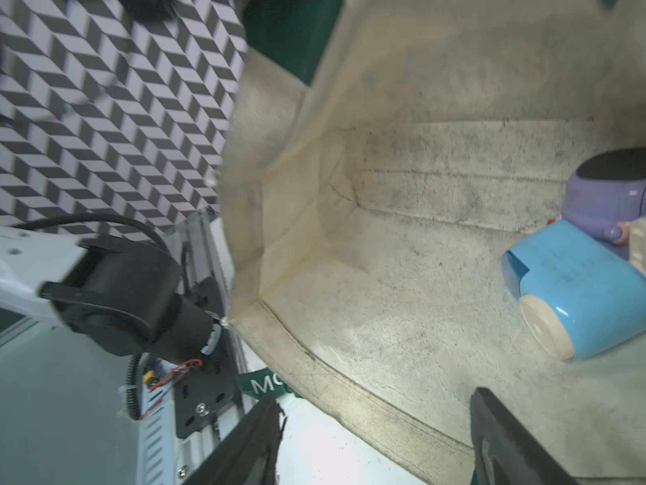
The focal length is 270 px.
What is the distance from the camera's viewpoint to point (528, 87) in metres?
0.198

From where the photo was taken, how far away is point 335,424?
239 mm

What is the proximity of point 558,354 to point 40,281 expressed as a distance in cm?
36.9

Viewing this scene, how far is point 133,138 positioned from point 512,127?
1.736ft

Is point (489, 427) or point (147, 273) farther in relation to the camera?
point (147, 273)

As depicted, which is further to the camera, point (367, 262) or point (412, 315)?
point (367, 262)

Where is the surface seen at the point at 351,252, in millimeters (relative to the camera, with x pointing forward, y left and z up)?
(325, -37, -12)

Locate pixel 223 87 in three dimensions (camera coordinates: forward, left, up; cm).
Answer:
(48.8, 16.8, 24.9)

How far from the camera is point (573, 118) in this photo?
0.670 feet

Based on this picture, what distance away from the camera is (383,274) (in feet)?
0.956

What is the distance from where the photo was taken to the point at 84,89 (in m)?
0.415

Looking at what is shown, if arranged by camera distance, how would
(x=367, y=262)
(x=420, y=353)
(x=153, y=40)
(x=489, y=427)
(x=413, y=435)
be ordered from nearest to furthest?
(x=489, y=427), (x=413, y=435), (x=420, y=353), (x=367, y=262), (x=153, y=40)

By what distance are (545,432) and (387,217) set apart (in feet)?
0.787

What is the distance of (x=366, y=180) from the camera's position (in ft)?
1.167

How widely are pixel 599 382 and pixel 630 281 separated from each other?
6.3 centimetres

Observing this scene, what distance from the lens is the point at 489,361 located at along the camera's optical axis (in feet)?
0.671

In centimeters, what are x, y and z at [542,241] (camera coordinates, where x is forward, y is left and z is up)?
(20.0, -17.4, 0.1)

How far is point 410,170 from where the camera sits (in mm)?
316

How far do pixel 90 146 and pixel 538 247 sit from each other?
1.946ft

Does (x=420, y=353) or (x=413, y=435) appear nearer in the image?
(x=413, y=435)

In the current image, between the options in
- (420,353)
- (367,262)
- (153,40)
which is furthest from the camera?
(153,40)

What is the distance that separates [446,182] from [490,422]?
26.5 cm

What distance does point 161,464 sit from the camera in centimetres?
26.3
